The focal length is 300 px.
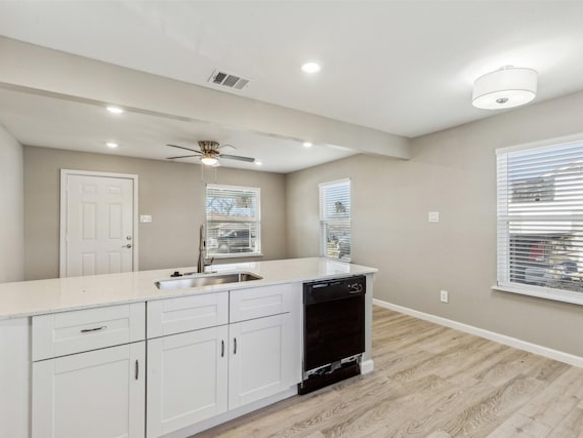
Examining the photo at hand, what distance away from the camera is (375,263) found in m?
4.61

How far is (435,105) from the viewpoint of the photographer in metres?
2.94

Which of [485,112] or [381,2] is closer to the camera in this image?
[381,2]

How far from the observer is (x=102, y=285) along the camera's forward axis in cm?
199

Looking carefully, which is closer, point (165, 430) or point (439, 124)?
point (165, 430)

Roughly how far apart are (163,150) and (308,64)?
10.5 feet

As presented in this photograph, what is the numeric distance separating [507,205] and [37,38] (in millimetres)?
4129

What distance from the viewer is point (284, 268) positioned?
2679 millimetres

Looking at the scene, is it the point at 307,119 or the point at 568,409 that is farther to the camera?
the point at 307,119

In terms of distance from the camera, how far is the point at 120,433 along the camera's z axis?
167cm

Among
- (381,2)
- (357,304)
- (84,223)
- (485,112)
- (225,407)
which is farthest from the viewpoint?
(84,223)

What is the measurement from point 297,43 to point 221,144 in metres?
2.56

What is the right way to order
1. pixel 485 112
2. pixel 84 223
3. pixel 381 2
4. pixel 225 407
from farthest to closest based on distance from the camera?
pixel 84 223 > pixel 485 112 > pixel 225 407 > pixel 381 2

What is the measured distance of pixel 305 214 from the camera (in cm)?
608

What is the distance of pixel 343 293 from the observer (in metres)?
2.40

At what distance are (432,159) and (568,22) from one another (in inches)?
83.2

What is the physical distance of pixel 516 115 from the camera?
117 inches

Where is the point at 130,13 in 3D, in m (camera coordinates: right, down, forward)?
(-0.90, -1.15, 1.71)

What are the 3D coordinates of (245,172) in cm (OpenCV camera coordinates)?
(-94, -95, 618)

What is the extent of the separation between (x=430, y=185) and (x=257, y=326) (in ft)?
9.61

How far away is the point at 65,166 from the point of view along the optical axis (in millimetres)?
4570

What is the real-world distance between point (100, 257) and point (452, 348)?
5007 mm

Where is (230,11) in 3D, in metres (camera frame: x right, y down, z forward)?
(-0.34, -1.16, 1.69)
